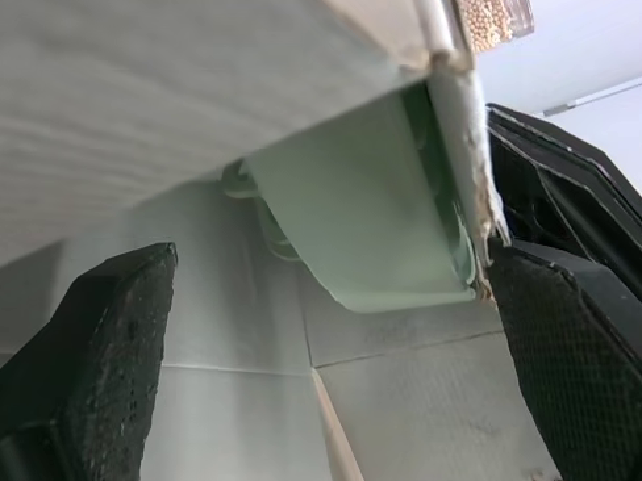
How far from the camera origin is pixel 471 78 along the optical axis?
61 millimetres

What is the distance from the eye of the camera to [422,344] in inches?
7.64

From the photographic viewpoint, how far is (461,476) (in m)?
0.208

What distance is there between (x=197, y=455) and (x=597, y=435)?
0.101 m

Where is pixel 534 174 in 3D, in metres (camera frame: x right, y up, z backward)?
(0.050, 0.015, -0.121)

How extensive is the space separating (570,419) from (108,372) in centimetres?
6.3

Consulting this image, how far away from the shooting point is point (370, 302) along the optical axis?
11.2cm

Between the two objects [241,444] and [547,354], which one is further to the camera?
[241,444]

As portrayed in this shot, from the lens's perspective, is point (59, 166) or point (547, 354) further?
point (547, 354)

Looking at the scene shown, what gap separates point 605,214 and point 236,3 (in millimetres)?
107

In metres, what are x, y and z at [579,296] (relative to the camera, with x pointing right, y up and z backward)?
(0.035, -0.008, -0.072)

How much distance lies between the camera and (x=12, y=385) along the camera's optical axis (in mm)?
59

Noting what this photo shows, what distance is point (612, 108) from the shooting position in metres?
0.833

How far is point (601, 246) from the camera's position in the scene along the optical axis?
12.5 cm

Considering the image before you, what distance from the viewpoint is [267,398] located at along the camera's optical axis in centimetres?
17.8

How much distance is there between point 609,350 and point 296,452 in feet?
0.474

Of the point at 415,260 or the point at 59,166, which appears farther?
the point at 415,260

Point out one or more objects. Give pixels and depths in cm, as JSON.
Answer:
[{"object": "pale green fan", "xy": [370, 218], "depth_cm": 9.1}]
